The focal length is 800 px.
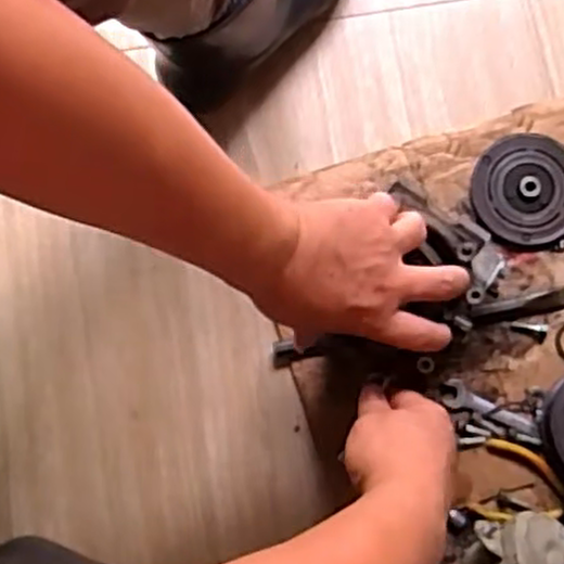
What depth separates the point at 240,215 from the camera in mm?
411

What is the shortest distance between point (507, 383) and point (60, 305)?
1.360ft

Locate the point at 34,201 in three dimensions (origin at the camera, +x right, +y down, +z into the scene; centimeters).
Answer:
(-11.6, -3.8, 37.6)

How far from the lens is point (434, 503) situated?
1.465 ft

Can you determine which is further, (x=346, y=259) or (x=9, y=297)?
(x=9, y=297)

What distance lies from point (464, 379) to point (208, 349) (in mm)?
233

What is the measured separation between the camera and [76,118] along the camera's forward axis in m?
0.33

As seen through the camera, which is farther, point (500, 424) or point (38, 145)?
point (500, 424)

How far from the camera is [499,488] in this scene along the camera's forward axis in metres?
0.69

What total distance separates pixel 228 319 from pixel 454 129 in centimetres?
28.2

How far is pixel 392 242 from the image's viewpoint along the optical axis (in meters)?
0.50

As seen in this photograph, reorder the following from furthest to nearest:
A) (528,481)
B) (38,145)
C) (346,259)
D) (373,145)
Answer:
(373,145)
(528,481)
(346,259)
(38,145)

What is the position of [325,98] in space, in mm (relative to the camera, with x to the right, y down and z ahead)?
(43, -177, 765)

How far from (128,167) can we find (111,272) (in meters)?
0.40

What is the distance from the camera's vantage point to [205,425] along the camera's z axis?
718 mm

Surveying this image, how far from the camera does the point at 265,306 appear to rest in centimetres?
49.9

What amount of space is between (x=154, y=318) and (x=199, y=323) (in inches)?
1.63

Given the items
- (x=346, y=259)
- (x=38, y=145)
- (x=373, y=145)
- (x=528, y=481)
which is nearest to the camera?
(x=38, y=145)

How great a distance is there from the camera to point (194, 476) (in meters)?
0.71

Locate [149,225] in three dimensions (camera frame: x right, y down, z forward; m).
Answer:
(-0.067, -0.029, 0.404)

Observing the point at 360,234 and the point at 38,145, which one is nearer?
the point at 38,145

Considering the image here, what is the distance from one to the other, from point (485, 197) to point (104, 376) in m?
0.39

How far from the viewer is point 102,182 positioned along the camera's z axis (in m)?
0.36
